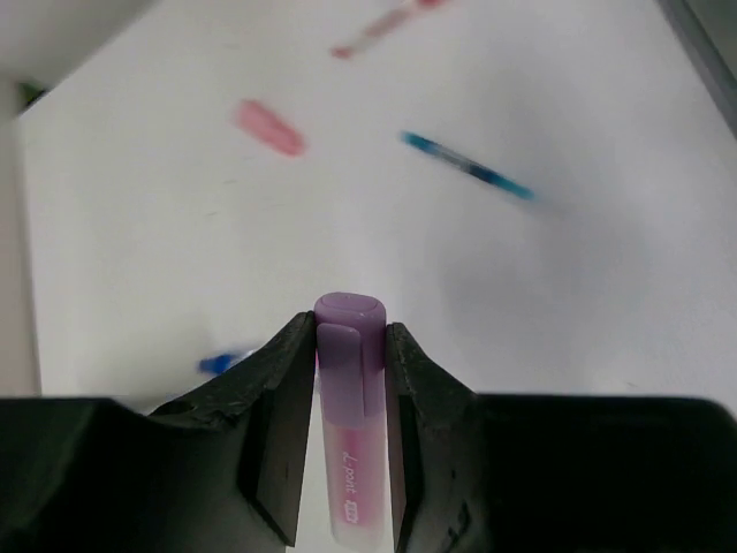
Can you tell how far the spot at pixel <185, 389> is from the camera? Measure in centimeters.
Approximately 43.3 cm.
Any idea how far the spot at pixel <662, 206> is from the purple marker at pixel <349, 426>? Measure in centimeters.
26.5 cm or so.
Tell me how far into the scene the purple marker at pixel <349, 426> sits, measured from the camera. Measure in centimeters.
Maybe 15.9 cm.
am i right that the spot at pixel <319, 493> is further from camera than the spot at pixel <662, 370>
Yep
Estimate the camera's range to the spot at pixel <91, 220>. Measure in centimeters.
53.5 cm, roughly.
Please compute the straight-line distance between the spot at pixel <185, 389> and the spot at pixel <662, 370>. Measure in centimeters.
That's roughly 39.5 cm.
